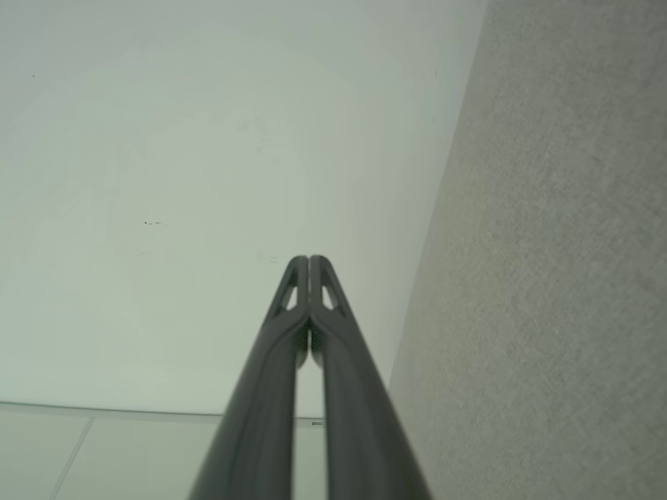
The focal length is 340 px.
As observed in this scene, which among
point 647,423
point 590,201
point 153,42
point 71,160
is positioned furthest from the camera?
point 71,160

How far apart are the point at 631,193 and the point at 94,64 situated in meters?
0.579

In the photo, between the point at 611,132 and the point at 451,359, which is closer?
the point at 611,132

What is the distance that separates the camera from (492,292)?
0.243 m

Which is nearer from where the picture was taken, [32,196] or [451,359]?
[451,359]

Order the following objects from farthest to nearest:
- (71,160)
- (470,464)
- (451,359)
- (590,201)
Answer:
1. (71,160)
2. (451,359)
3. (470,464)
4. (590,201)

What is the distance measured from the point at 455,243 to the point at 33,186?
623 mm

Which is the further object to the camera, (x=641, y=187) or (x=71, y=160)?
(x=71, y=160)

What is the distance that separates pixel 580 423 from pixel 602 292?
0.067 m

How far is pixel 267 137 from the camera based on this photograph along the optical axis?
48.4 cm

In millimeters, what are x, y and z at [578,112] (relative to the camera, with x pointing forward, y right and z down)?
(169, 119, -67)

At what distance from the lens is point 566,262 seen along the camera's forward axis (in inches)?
7.00

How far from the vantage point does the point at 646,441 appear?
138mm

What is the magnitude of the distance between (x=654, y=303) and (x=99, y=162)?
61.8 centimetres

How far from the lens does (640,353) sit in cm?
14.1

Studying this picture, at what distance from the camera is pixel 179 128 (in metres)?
0.472

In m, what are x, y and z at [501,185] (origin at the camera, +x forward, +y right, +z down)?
(0.233, 0.112, -0.043)

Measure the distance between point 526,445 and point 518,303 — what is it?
85 millimetres

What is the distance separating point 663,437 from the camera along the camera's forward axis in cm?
13.1

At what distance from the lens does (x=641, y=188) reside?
140 millimetres

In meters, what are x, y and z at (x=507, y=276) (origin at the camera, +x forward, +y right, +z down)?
(0.225, 0.112, 0.017)

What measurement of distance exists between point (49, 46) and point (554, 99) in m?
0.583

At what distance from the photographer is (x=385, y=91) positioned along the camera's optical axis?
47.4 centimetres
